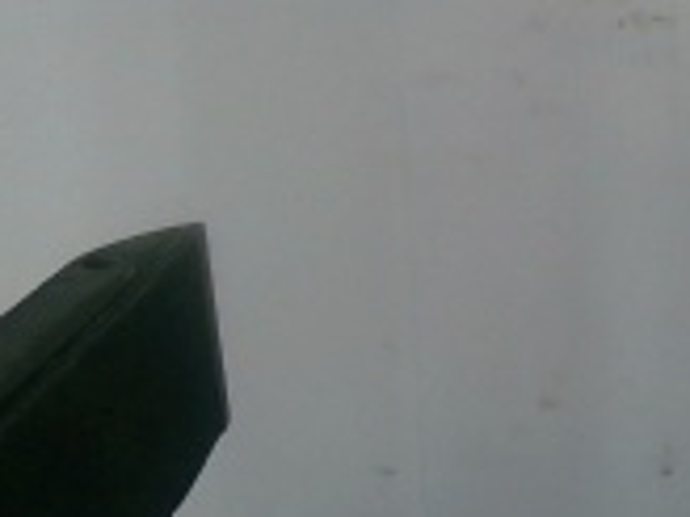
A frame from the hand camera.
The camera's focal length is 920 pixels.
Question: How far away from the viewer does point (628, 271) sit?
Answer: 0.273 meters

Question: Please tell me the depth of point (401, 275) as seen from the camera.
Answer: 0.293 meters

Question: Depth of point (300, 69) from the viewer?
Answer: 0.280 meters

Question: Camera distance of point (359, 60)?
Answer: 0.274 meters

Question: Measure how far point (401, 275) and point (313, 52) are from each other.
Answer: 0.074 meters

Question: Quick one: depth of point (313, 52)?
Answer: 0.277 meters

